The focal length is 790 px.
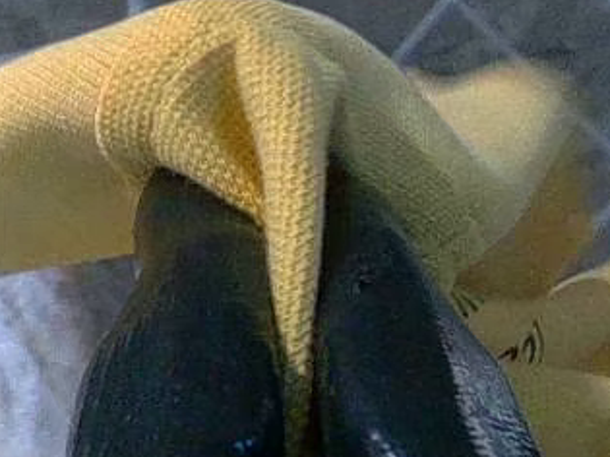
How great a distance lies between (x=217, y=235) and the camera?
0.067 metres

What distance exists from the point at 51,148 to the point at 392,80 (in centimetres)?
4.0

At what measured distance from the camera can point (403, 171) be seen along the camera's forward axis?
0.283 ft

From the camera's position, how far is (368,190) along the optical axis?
0.078 m

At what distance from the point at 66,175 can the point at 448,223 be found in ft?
0.152

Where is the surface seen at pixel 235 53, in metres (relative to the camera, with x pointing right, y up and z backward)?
(-0.007, 0.017, -0.074)

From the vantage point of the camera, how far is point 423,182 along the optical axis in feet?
0.294

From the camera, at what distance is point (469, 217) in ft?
0.329

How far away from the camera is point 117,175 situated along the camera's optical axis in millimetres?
87

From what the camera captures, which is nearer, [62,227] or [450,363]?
[450,363]

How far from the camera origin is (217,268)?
6.3 centimetres

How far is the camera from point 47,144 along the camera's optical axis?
0.090 metres

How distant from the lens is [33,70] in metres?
0.090

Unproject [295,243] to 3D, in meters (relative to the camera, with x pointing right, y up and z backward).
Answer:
(-0.001, -0.001, -0.065)

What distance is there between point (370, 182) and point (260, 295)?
2.3cm

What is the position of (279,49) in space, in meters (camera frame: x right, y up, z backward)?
(-0.002, 0.017, -0.073)

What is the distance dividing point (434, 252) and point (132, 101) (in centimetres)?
4.1

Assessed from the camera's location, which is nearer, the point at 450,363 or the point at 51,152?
the point at 450,363

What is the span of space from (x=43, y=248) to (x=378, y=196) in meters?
0.056
